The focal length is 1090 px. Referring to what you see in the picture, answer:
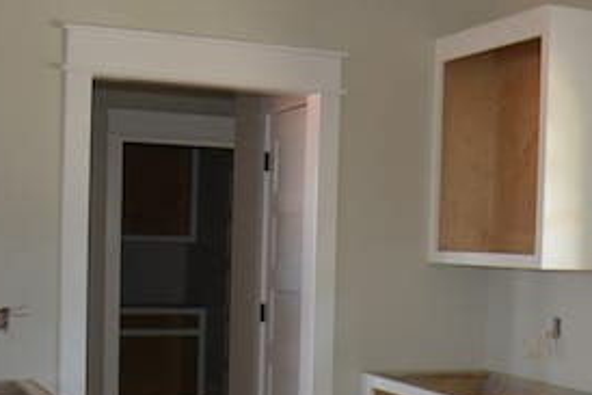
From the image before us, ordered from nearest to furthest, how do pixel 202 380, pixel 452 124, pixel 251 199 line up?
1. pixel 452 124
2. pixel 251 199
3. pixel 202 380

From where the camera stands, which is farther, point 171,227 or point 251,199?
point 171,227

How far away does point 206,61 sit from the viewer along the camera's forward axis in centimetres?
457

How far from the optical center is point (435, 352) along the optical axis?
193 inches

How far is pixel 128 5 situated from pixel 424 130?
1382mm

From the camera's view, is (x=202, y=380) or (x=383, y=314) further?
(x=202, y=380)

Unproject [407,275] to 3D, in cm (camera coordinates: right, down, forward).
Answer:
(50, 35, 488)

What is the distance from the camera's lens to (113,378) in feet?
22.8

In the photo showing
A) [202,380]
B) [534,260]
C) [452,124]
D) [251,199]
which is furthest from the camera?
[202,380]

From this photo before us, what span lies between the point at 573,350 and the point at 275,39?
5.91ft

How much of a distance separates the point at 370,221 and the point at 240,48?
93 cm

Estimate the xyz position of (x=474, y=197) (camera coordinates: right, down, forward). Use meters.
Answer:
(0.77, 0.00, 4.68)

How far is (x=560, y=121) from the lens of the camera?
398cm

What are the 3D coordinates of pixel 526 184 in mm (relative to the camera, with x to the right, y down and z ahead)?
(922, -55, 4314)

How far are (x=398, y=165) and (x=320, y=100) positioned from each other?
1.50 feet

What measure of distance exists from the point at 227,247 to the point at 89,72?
168 inches

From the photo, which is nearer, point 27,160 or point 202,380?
point 27,160

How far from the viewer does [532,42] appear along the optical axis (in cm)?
422

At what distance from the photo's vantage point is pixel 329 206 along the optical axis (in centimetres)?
475

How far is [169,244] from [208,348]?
1004 mm

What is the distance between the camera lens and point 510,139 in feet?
14.7

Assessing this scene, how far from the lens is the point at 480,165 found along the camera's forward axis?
467 cm

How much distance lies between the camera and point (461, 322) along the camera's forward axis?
4930 mm
